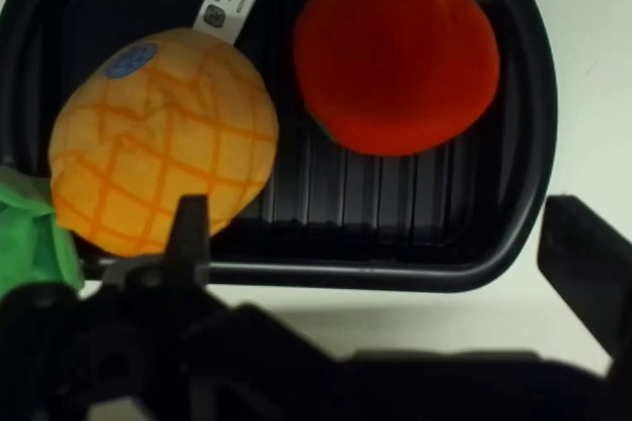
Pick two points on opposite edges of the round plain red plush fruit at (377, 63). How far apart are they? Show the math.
Physical size ~ 8.0 cm
Edge pixels: (295, 63), (499, 63)
Apparent size = 499 - 295 = 204 px
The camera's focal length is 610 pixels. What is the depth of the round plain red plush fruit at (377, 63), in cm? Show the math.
Distance = focal length * physical size / apparent size = 610 * 8.0 / 204 = 23.9 cm
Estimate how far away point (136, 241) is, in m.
0.24
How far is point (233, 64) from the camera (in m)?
0.24
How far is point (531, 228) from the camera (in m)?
0.28
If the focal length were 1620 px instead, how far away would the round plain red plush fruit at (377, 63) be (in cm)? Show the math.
Distance = focal length * physical size / apparent size = 1620 * 8.0 / 204 = 63.5 cm
